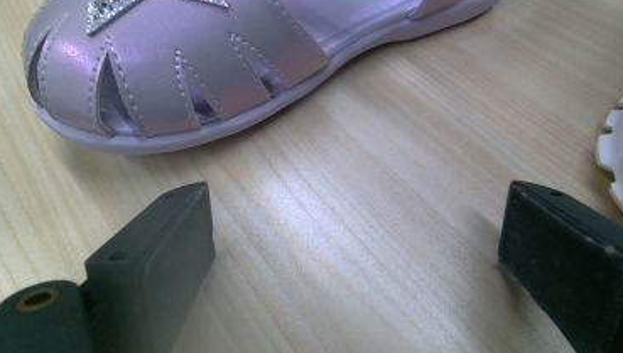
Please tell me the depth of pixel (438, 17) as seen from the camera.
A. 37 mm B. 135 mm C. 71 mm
B. 135 mm
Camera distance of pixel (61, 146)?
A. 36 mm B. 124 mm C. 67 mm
B. 124 mm
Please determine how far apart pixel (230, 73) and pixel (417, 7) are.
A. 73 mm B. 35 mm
A. 73 mm
